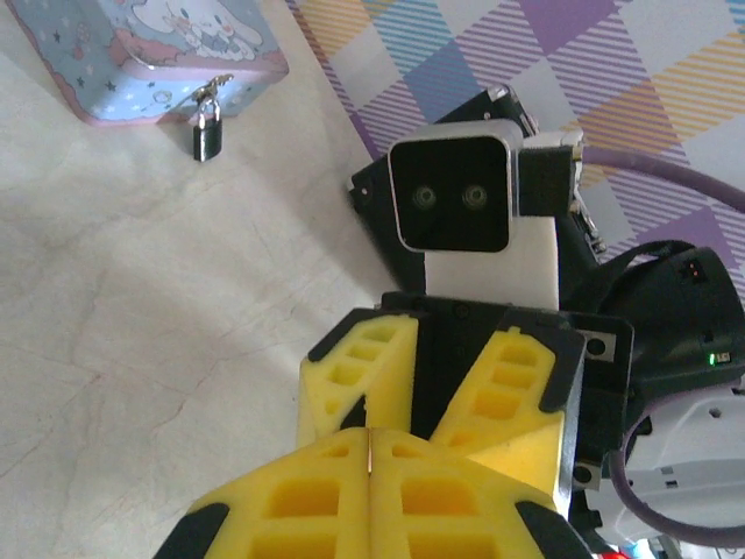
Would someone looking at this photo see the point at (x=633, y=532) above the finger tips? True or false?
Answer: False
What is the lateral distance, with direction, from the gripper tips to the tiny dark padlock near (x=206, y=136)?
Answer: Left: 0.132 metres
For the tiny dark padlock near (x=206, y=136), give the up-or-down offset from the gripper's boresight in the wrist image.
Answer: Up: 0.014 metres
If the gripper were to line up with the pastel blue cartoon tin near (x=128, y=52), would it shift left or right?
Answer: Left
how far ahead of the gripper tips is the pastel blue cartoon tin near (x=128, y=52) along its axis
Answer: 0.239 metres
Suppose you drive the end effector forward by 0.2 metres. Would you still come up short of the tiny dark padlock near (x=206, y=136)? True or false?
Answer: True
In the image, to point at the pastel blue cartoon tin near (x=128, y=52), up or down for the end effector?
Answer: Up
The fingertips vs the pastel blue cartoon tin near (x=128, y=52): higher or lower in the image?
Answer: Lower
